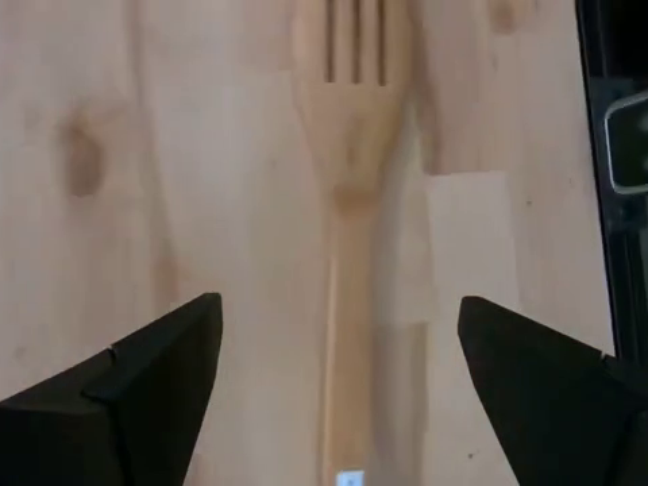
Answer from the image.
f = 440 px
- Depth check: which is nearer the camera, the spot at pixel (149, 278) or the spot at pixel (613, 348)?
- the spot at pixel (149, 278)
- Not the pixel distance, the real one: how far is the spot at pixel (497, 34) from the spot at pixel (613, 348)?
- about 17.6 centimetres
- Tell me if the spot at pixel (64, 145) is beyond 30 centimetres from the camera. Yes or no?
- no
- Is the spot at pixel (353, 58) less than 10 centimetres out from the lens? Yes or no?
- no
